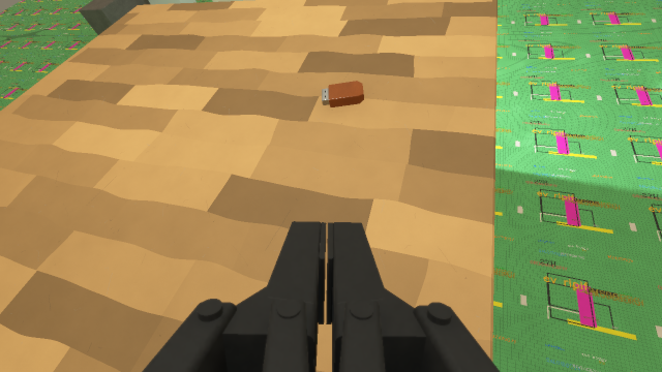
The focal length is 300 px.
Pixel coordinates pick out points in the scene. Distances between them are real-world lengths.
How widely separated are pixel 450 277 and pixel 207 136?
0.975 feet

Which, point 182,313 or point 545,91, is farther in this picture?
point 545,91

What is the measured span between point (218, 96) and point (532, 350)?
0.914 meters

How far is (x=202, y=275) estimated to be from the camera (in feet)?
0.826

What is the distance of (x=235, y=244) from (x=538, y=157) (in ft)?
3.850

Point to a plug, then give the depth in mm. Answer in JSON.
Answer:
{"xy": [342, 94], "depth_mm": 342}

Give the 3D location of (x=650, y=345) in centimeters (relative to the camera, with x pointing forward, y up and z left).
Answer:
(72.4, -38.3, -76.5)

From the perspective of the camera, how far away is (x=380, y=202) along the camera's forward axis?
0.870 feet

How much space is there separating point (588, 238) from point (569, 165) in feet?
0.909

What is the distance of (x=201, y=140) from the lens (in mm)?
355

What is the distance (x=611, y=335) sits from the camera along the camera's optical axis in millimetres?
748

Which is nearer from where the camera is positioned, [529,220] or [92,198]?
[92,198]

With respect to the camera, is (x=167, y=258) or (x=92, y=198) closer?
(x=167, y=258)

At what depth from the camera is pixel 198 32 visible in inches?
20.75

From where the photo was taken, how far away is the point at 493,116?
11.88 inches

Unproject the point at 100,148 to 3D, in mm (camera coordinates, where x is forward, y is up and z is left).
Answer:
(377, 47, 288)

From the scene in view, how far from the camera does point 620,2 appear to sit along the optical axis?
5.057 feet

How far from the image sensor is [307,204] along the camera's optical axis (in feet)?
0.907
